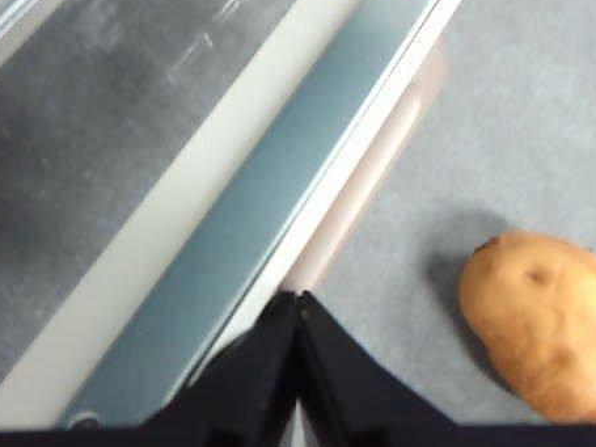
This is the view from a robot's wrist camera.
The camera sees the surface at (527,278) at a depth of 24.7 cm.
The camera sees the surface at (413,160) at a depth of 28.1 cm.
The camera sees the surface at (586,216) at a depth of 30.1 cm.
The camera sees the surface at (178,438) at a depth of 5.8 cm.
The camera sees the surface at (105,307) at a depth of 11.3 cm.
The camera sees the surface at (578,383) at a depth of 23.8 cm.
